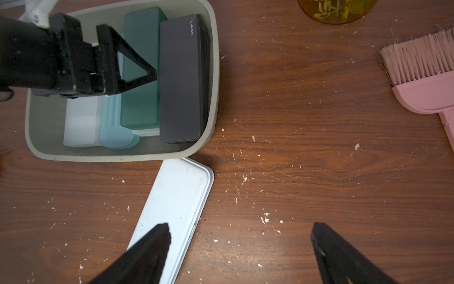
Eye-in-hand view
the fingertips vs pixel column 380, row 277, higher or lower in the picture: higher
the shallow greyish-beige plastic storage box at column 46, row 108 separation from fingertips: 44.1 cm
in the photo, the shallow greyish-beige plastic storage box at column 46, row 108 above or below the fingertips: above
